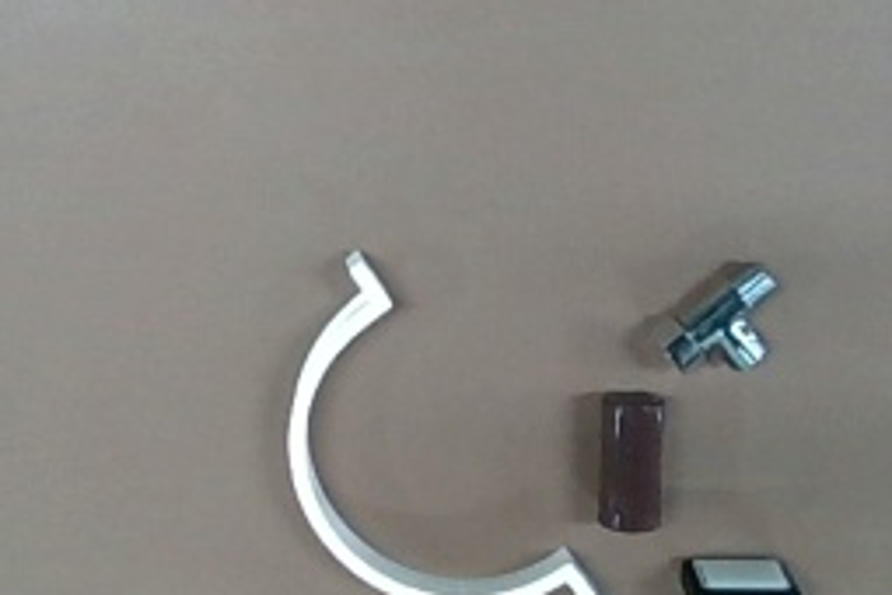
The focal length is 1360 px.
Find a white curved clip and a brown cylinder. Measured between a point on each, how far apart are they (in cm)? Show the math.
White curved clip: pixel (557, 572), depth ≈ 63.3 cm
Brown cylinder: pixel (627, 414), depth ≈ 61.8 cm
Difference in the image plane ≈ 8.1 cm
Depth difference = 63.3 − 61.8 = 1.5 cm
Straight-line distance = √(difference in the image plane² + depth difference²) = √(8.1² + 1.5²) = 8.2 cm
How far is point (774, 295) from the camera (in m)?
0.630
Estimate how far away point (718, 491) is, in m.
0.646
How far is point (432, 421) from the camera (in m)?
0.644
